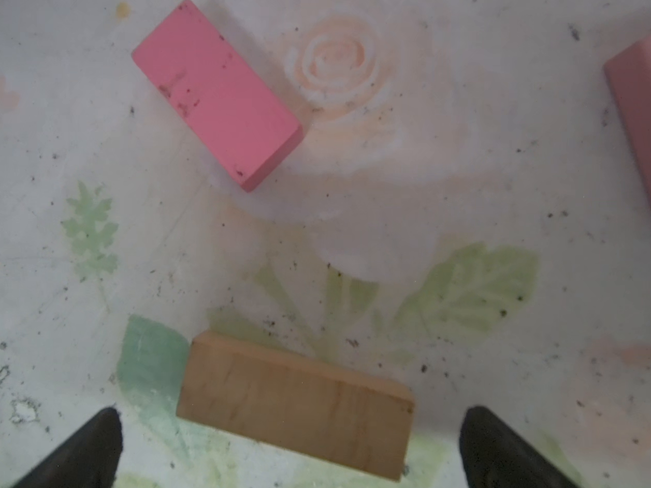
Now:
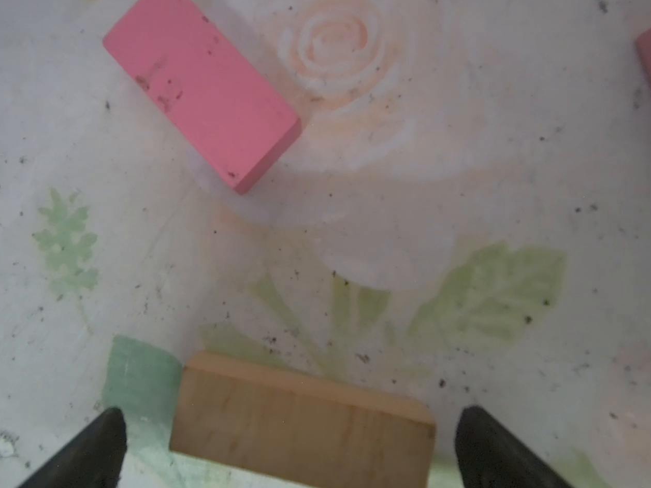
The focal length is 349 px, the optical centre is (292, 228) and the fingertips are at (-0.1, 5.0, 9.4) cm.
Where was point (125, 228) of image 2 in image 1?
[143, 219]
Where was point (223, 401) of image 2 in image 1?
[225, 374]
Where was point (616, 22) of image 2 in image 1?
[587, 48]
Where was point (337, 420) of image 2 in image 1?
[326, 394]
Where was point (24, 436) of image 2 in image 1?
[46, 403]
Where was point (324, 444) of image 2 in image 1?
[314, 415]
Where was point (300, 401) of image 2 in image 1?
[294, 375]
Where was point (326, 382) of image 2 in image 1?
[318, 363]
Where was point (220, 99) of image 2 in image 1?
[232, 107]
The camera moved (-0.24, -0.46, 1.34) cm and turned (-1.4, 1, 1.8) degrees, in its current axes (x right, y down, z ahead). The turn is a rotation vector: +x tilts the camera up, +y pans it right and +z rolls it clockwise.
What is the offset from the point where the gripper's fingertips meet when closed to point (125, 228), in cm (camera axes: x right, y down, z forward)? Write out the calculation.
Match in image 1: (143, 219)
Lens distortion: small
Without the rotation = (143, 219) rotated by (1.4, -1, -1.8) degrees = (135, 215)
Shift in y = 215 - 228 = -13 px
Pixels from centre = 215 - 228 = -13 px
Depth = (focal length · move down - pixels from centre · move ahead) / shift = (349 · (-0.46) - (-13) · 1.34) / (-13) = (-160.54 - (-17.42)) / (-13) = -143.12 / (-13) = 11.0 cm
Right of the camera = (x - centre x) · depth / focal length = (125 - 292) · 11.0 / 349 = -5.3 cm
Down from the camera = (y - centre y) · depth / focal length = (228 - 228) · 11.0 / 349 = 0.0 cm
Offset = (right, down, depth) - fingertips = (-5.3, 0.0, 11.0) - (-0.1, 5.0, 9.4) = (-5.2, -5.0, 1.6) cm
Between the fingers? no
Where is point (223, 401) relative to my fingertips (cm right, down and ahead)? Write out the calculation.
Match in image 1: (225, 374)
Lens distortion: small
Without the rotation = (225, 374) rotated by (1.4, -1, -1.8) degrees = (224, 367)
Shift in y = 367 - 401 = -34 px
Pixels from centre = 367 - 228 = 139 px
Depth = (focal length · move down - pixels from centre · move ahead) / shift = (349 · (-0.46) - 139 · 1.34) / (-34) = (-160.54 - 186.26) / (-34) = -346.8 / (-34) = 10.2 cm
Right of the camera ≈ -2.0 cm
Down from the camera ≈ 4.7 cm
Offset = (right, down, depth) - fingertips = (-2.0, 4.7, 10.2) - (-0.1, 5.0, 9.4) = (-1.9, -0.3, 0.8) cm
Between the fingers? maybe
